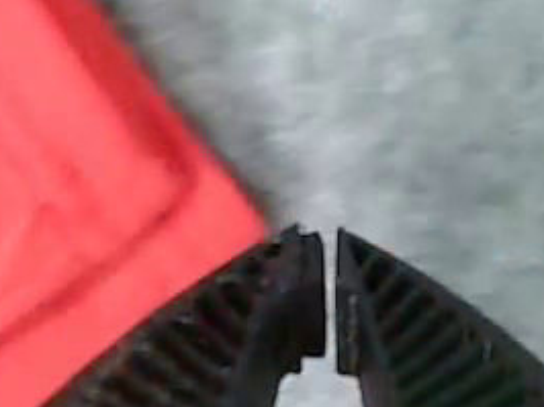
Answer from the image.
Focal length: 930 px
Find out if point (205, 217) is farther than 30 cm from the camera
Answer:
Nope.
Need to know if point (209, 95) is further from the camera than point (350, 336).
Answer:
Yep.
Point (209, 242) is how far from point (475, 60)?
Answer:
5.4 cm.
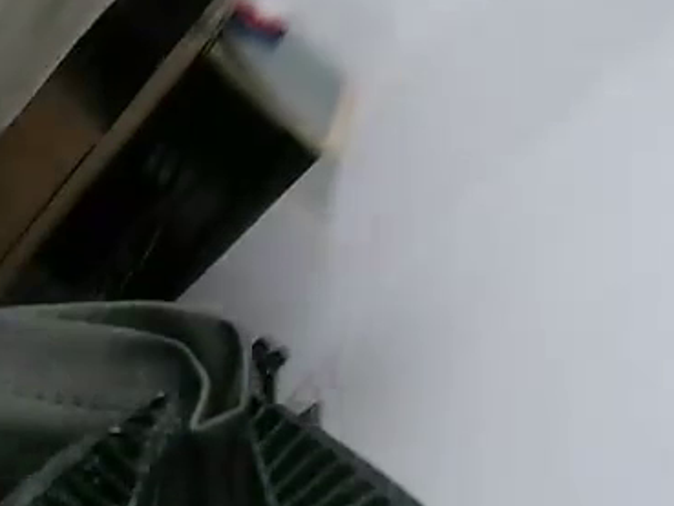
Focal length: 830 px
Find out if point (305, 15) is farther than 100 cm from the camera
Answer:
Yep.
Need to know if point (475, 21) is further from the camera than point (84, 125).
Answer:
Yep.
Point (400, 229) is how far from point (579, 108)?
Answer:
32.1 cm.
